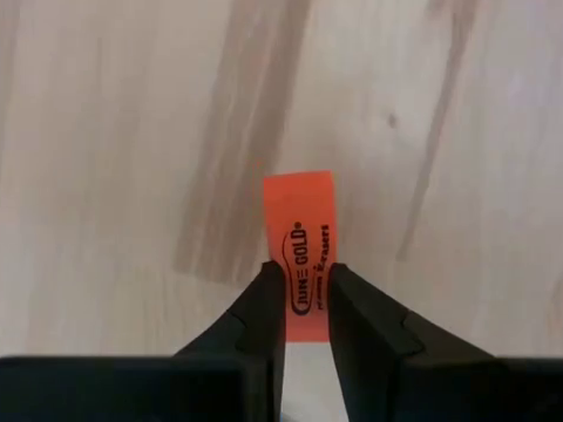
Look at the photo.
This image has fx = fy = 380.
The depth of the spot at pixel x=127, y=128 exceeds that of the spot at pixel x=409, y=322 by 59 mm.
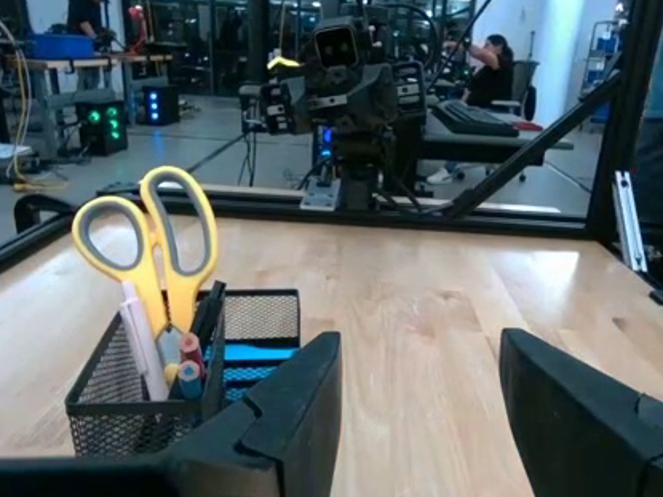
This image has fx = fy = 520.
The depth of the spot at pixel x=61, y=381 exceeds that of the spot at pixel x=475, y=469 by 78 mm.
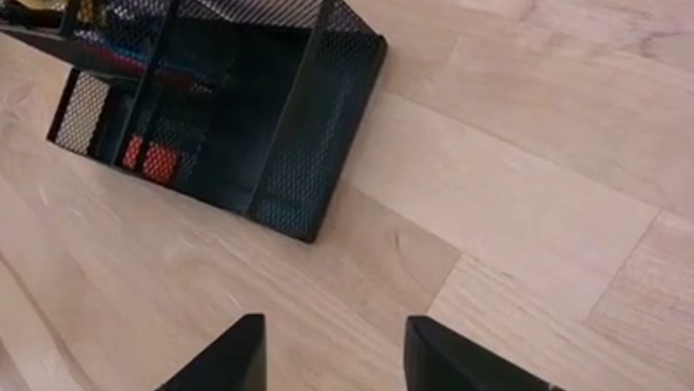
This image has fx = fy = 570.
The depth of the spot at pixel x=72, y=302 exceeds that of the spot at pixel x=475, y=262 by 126 mm.
